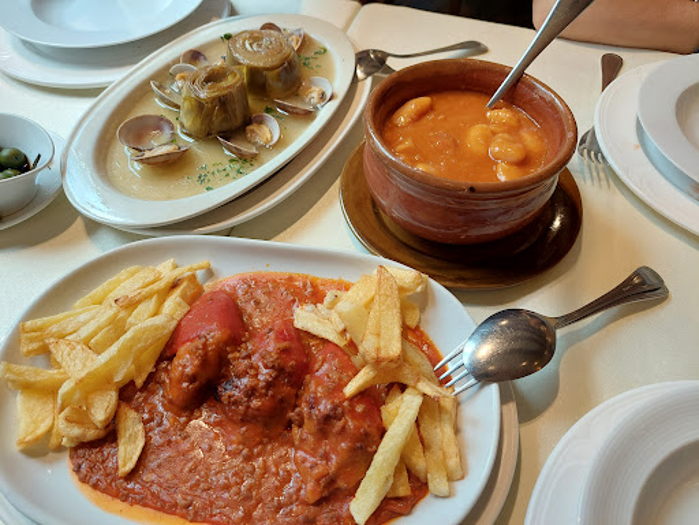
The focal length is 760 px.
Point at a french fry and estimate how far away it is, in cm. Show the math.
Position in the image: (116, 360)
Endpoints: (59, 405), (171, 317)
Apparent span = √((171 − 59)² + (405 − 317)²) = 142 px
Real span ≈ 9.1 cm
Depth = focal length × real span ÷ apparent span = 760 × 9.1 ÷ 142 = 48.7 cm
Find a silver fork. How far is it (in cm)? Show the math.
Position in the image: (590, 134)
Endpoints: (587, 157), (613, 54)
Apparent span = √((613 − 587)² + (157 − 54)²) = 106 px
Real span ≈ 9.3 cm
Depth = focal length × real span ÷ apparent span = 760 × 9.3 ÷ 106 = 66.7 cm
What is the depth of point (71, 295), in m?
0.55
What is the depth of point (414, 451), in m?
0.46
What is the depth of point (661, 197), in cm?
60.4
